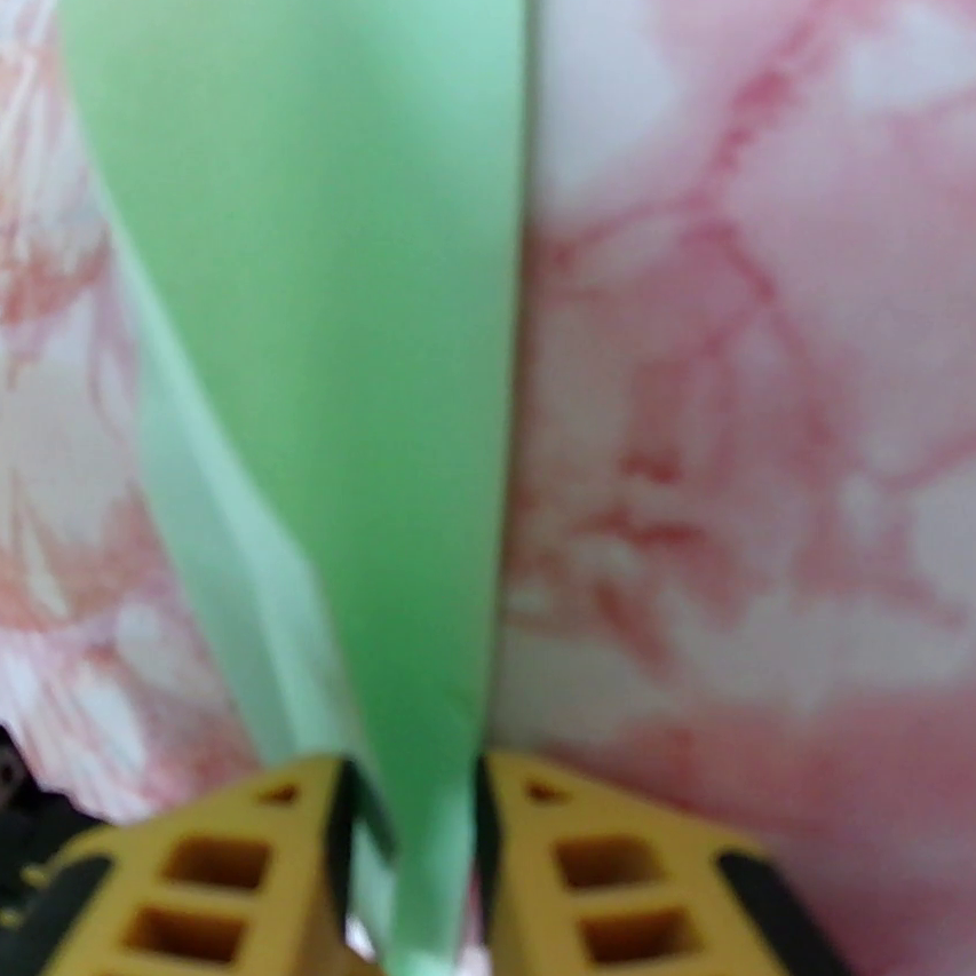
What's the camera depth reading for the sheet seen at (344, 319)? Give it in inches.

4.3 inches

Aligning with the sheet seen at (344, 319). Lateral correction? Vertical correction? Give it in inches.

left: 0.5 inches, up: 1.9 inches

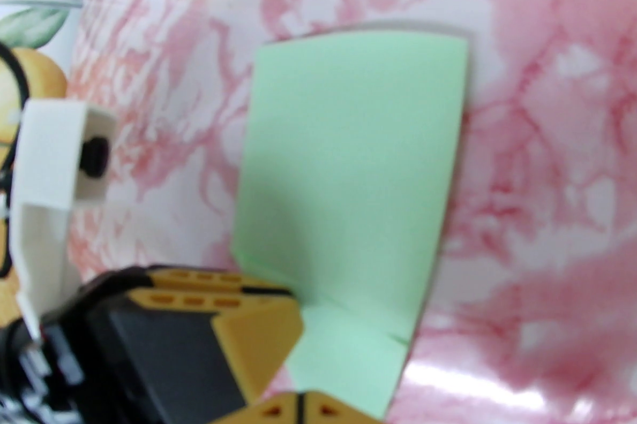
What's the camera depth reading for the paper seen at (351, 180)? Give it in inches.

5.1 inches

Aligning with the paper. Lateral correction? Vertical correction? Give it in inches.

right: 0.6 inches, up: 1.7 inches

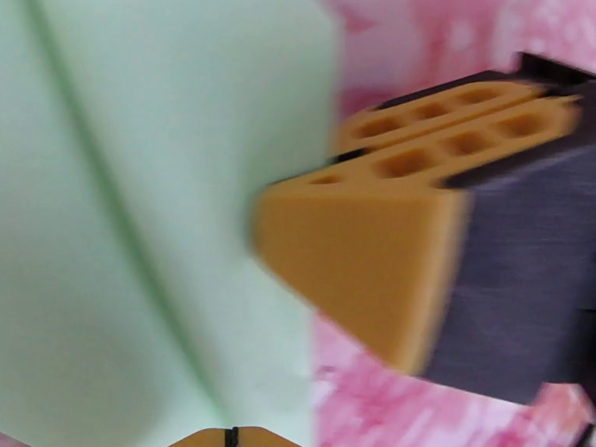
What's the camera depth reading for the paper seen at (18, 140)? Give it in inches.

3.2 inches

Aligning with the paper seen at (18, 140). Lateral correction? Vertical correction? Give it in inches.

left: 1.1 inches, up: 2.1 inches

